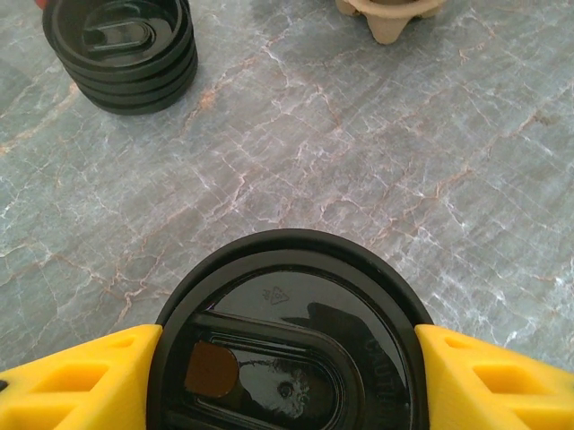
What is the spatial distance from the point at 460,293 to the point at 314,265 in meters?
0.136

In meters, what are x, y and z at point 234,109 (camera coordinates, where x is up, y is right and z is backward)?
(0.073, -0.033, -0.244)

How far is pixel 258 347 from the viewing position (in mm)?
91

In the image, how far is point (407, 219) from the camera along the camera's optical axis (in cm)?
20.8

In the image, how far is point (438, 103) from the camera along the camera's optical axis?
229 millimetres

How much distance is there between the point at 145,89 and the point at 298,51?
110 millimetres

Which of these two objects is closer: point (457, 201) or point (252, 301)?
point (252, 301)

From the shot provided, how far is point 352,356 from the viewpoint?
0.089m

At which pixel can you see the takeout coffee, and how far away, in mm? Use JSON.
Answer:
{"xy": [287, 349], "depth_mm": 90}

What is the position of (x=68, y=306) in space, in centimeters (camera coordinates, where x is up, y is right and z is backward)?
(-5.6, -13.1, -21.3)

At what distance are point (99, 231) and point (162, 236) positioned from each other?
44 mm

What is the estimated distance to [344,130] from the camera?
23.0cm

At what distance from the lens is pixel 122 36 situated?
21.8cm

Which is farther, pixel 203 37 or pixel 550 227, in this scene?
pixel 203 37

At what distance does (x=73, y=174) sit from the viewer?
0.792 ft

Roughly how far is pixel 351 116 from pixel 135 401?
0.668 feet

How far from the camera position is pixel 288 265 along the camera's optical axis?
0.095 m

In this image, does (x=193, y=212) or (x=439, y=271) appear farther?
(x=193, y=212)
